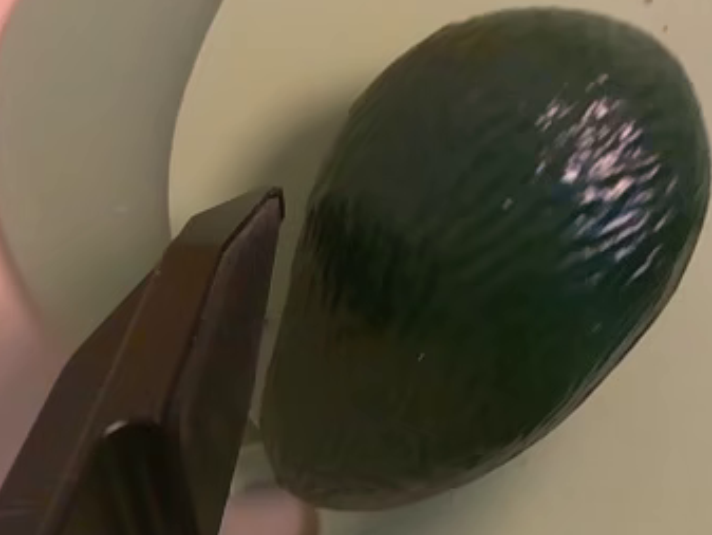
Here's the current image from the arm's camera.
The straight-line distance between the avocado at x=493, y=248 and point x=544, y=451 is 0.088 m.
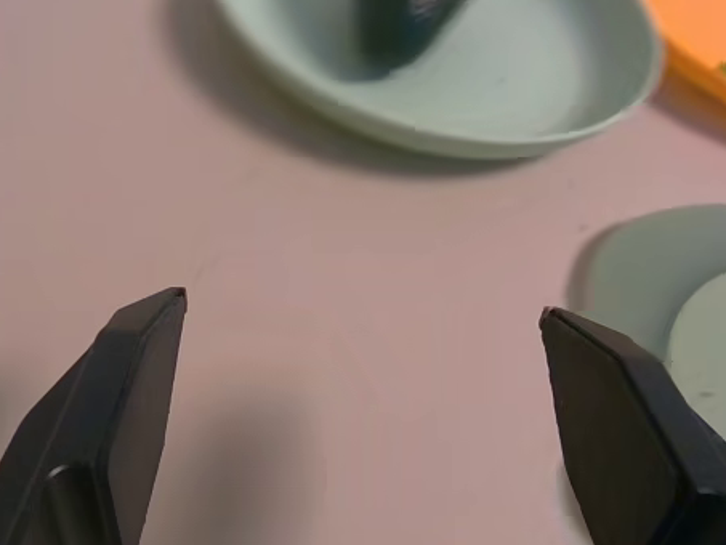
The straight-line distance between point x=449, y=172 and point x=465, y=396 is 0.098 m.
